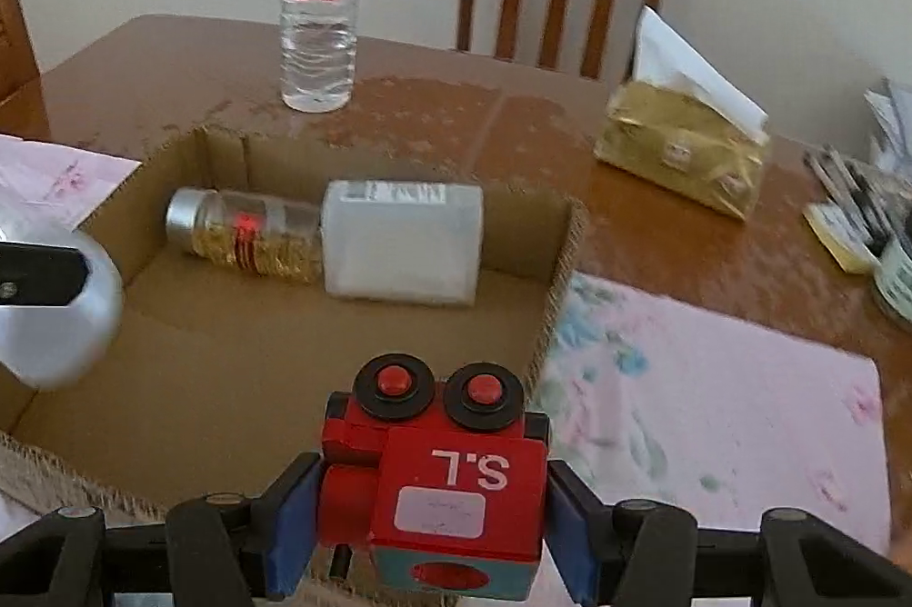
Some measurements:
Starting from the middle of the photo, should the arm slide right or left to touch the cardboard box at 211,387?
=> left
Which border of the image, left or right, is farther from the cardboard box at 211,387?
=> right
